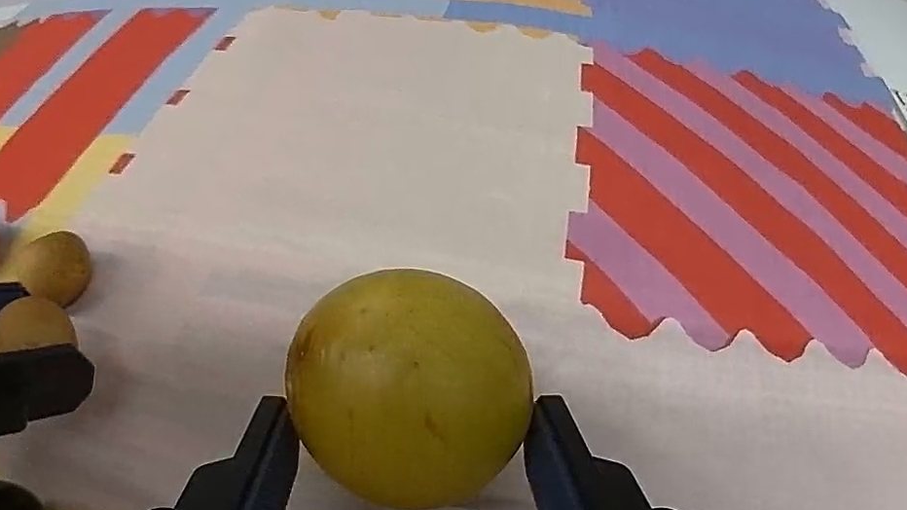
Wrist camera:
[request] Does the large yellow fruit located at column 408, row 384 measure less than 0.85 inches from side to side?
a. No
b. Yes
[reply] a
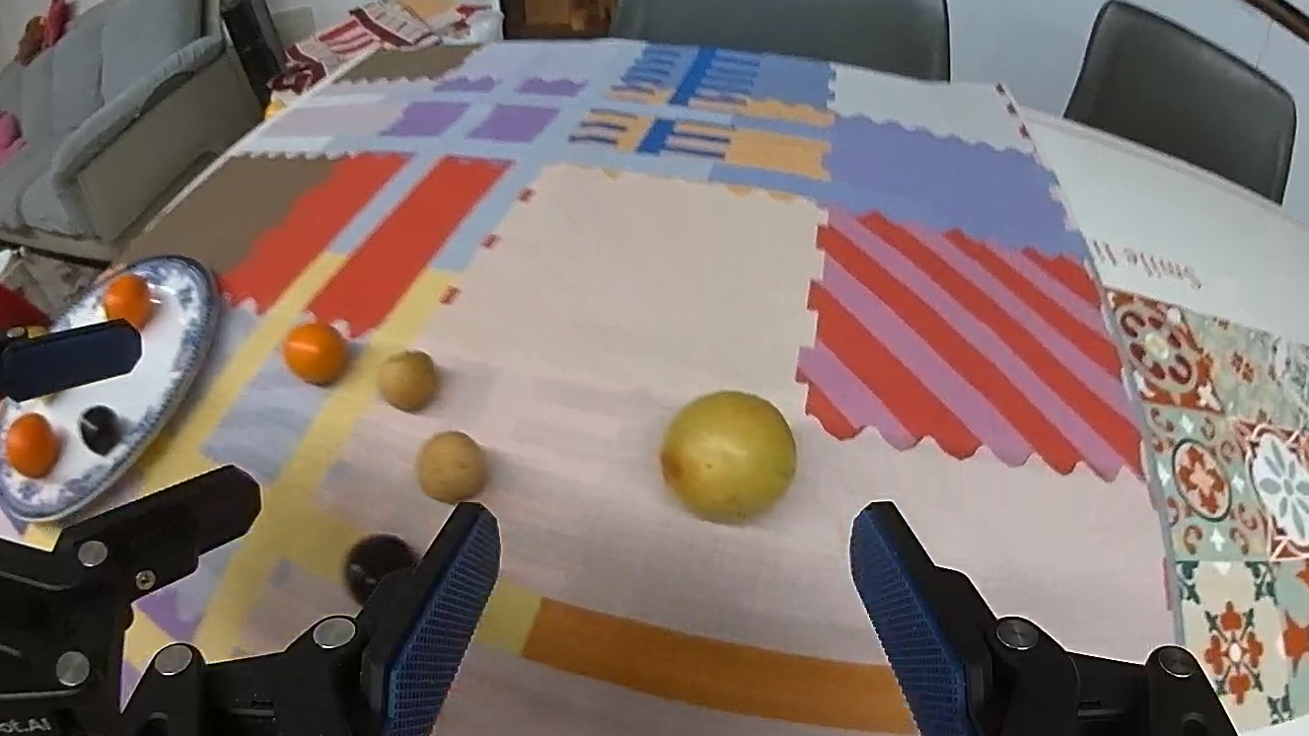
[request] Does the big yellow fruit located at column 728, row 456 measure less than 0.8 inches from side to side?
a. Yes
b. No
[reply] b
